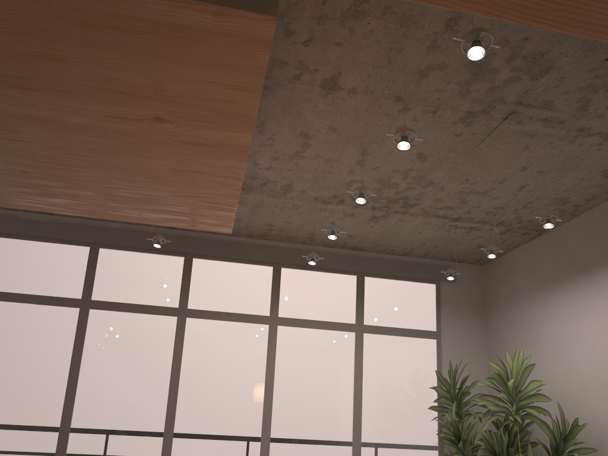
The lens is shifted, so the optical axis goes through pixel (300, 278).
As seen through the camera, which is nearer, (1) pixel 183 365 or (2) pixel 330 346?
(1) pixel 183 365

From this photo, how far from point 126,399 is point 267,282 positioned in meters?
1.98

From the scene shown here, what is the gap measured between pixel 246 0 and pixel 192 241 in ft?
14.5

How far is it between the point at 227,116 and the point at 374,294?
14.0ft

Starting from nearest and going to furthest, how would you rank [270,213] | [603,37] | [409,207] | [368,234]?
[603,37] < [409,207] < [270,213] < [368,234]

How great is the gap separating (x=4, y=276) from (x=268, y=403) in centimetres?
310

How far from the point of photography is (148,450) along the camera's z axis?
17.6ft

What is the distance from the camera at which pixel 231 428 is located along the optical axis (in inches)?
220

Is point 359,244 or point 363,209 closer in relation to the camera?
point 363,209

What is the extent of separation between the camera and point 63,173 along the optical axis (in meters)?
2.95

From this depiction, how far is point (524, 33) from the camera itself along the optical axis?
2784mm

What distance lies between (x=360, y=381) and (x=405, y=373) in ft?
1.85

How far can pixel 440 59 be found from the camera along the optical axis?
9.88 ft

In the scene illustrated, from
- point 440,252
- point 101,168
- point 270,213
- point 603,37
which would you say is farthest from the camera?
point 440,252

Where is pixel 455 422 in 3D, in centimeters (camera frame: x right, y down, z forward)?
(153, 141, 515)

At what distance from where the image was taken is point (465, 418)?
6.13m

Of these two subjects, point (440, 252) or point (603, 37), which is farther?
point (440, 252)

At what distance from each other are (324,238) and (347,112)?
254 cm

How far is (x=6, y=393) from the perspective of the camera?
5251 mm

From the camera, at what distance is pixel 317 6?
2.68 meters

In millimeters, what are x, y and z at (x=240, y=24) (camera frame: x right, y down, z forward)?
(-201, -854, 1760)

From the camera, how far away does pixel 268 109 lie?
11.8 feet

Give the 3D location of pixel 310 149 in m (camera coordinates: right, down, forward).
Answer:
(0.08, -1.01, 4.09)
